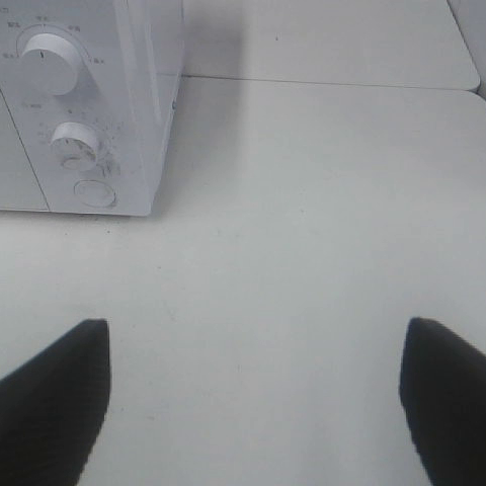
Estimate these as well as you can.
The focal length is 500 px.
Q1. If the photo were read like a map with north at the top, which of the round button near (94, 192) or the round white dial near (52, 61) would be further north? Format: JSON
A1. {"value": "the round white dial"}

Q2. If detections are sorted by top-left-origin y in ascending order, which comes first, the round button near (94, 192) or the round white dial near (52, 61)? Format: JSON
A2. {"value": "the round white dial"}

